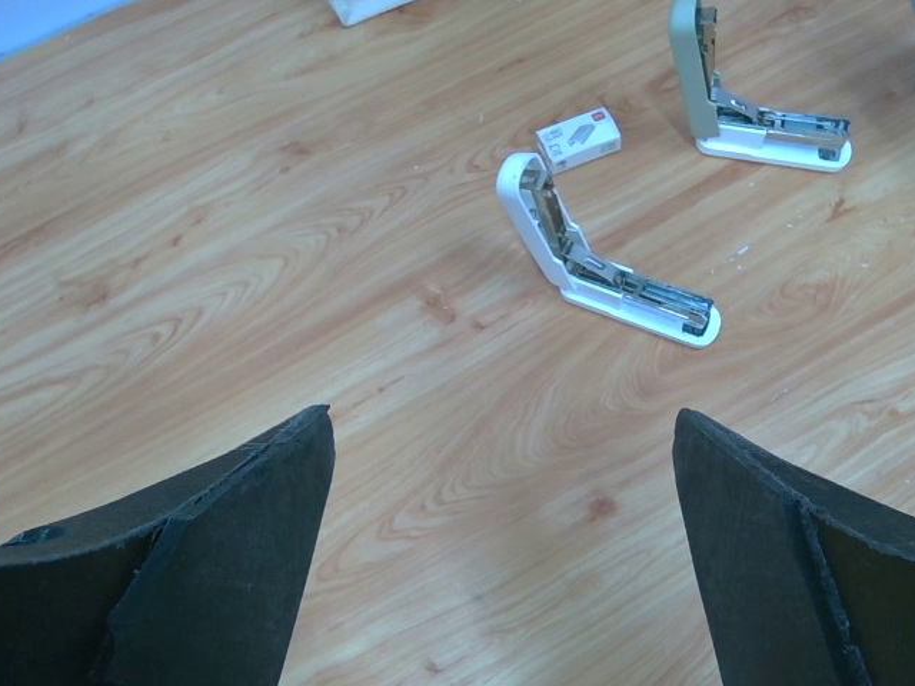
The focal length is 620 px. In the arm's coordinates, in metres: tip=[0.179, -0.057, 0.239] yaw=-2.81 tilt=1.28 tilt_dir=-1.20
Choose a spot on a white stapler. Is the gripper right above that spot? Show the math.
White stapler: at (595, 282)
Going straight down, the gripper lands at: (545, 525)
Offset right in the image ≈ 0.035 m
Offset up in the image ≈ 0.144 m
Image right, in the arm's axes = (cos(yaw), sin(yaw)) = (cos(-2.81), sin(-2.81)) = (-0.946, -0.326)
Image up, in the arm's axes = (-sin(yaw), cos(yaw)) = (0.326, -0.946)
Move = offset right × image right + offset up × image up = 0.035 × (-0.946, -0.326) + 0.144 × (0.326, -0.946) = (0.014, -0.148) m
New position = tip + move = (0.179, -0.057) + (0.014, -0.148) = (0.193, -0.205) m
Length of the move = √(0.014² + (-0.148)²) = 0.149 m
Lined up (within 0.02 m)? 0.149 ≥ 0.02, so no
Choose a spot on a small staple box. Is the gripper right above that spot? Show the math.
Small staple box: at (582, 139)
Going straight down, the gripper lands at: (545, 525)
Offset right in the image ≈ 0.032 m
Offset up in the image ≈ 0.265 m
Image right, in the arm's axes = (cos(yaw), sin(yaw)) = (cos(-2.81), sin(-2.81)) = (-0.946, -0.326)
Image up, in the arm's axes = (-sin(yaw), cos(yaw)) = (0.326, -0.946)
Move = offset right × image right + offset up × image up = 0.032 × (-0.946, -0.326) + 0.265 × (0.326, -0.946) = (0.056, -0.261) m
New position = tip + move = (0.179, -0.057) + (0.056, -0.261) = (0.235, -0.318) m
Length of the move = √(0.056² + (-0.261)²) = 0.267 m
Lined up (within 0.02 m)? 0.267 ≥ 0.02, so no
